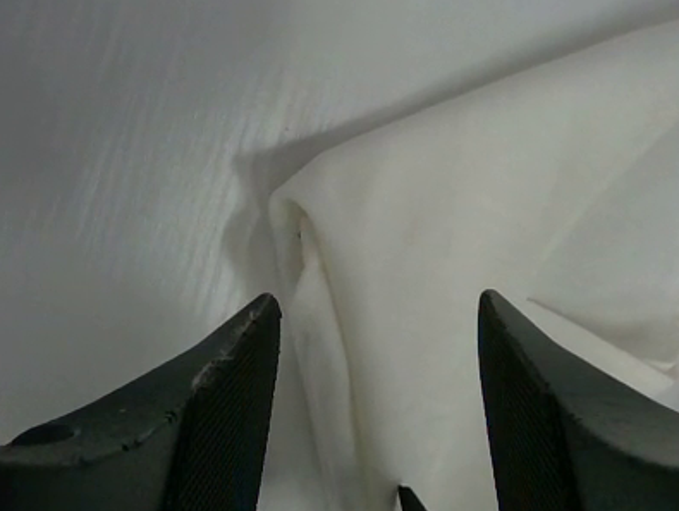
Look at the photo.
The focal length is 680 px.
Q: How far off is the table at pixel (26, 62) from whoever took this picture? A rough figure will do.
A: The table at pixel (26, 62) is at a depth of 14 cm.
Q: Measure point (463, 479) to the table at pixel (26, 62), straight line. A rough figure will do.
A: The vector from point (463, 479) to the table at pixel (26, 62) has a length of 27 cm.
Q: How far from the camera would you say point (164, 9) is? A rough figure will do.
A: Along the camera's viewing axis, point (164, 9) is 15 cm out.
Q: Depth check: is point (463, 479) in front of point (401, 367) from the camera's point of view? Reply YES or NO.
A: NO.
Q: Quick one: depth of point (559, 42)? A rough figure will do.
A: Seen from the camera, point (559, 42) lies at a depth of 25 cm.
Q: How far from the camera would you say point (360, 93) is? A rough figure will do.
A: The camera depth at point (360, 93) is 20 cm.
